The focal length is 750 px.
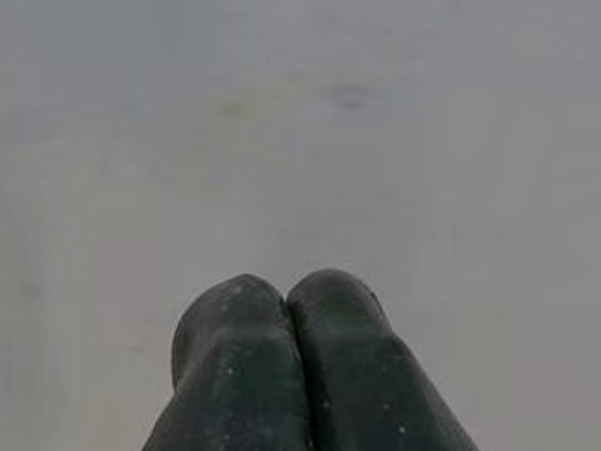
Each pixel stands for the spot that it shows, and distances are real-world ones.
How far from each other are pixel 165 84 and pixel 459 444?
401 millimetres

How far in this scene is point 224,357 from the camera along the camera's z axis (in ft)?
0.232

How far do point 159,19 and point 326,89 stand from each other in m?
0.102

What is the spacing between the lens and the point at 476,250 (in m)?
0.447

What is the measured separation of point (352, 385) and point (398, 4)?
0.338 metres

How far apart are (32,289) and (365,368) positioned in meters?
0.553

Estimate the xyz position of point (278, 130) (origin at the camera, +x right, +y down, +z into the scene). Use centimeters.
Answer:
(-1.5, -5.5, 43.9)

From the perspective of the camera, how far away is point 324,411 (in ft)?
0.226

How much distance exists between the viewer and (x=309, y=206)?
460 millimetres

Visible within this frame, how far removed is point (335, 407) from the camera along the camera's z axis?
0.068 meters

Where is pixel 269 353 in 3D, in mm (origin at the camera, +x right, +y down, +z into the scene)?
(-3, 12, 72)

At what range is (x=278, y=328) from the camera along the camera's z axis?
0.081 m

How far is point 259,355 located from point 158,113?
1.316 feet

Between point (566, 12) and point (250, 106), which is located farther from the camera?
point (250, 106)

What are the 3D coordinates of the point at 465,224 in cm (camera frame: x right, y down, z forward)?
(9.1, -0.1, 44.0)

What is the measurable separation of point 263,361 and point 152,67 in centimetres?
39.2

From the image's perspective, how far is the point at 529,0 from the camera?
0.366 metres

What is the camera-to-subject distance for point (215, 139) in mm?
454

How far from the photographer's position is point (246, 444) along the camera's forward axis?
6.1 centimetres
